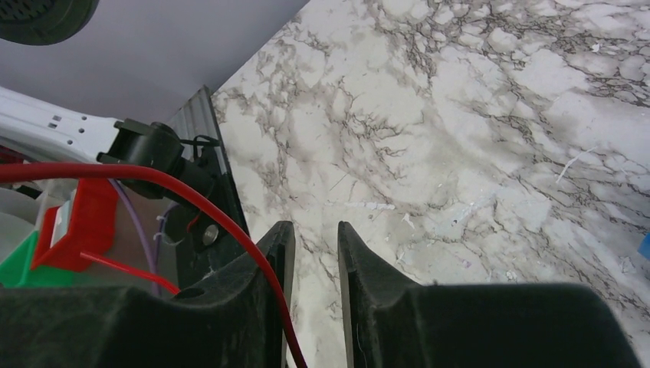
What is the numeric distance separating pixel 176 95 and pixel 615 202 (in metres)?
0.719

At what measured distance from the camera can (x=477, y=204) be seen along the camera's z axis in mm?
288

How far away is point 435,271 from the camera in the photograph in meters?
0.283

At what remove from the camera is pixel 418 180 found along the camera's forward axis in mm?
329

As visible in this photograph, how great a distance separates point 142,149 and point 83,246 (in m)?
0.320

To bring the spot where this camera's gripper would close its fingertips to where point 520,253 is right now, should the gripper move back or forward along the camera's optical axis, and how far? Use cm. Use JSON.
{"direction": "forward", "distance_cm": 10.5}

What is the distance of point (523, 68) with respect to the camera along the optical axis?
1.046 ft

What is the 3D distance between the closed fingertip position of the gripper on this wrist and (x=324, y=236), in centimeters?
21.6

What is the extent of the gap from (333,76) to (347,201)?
0.675ft

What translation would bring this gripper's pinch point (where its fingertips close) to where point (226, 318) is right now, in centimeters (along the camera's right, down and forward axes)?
(-1.2, 0.3, -9.4)

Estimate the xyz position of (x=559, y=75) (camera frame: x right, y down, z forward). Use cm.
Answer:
(21.0, -10.0, 29.7)

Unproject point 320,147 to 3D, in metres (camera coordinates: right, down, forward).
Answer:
(-0.009, -0.049, 0.427)

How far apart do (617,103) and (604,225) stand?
0.104 metres

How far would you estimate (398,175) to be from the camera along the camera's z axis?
345 millimetres

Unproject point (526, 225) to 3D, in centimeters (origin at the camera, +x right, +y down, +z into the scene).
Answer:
(15.7, 3.1, 26.0)

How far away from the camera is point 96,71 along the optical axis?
23.85 inches

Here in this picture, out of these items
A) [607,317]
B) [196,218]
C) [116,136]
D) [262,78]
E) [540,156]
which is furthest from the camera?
[262,78]

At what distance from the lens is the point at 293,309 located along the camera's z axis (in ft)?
1.131

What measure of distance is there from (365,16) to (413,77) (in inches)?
6.72

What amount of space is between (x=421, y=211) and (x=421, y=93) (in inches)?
5.63

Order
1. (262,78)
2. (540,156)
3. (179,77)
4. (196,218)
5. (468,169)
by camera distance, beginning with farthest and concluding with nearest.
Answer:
(179,77)
(262,78)
(196,218)
(468,169)
(540,156)

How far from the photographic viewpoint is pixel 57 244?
22.17 inches

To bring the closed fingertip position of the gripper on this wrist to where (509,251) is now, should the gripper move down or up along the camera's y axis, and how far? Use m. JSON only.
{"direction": "down", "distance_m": 0.032}

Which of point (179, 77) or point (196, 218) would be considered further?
point (179, 77)

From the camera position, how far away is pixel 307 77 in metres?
0.510

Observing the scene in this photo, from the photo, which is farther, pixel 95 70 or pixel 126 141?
pixel 95 70

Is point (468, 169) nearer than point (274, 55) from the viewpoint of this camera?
Yes
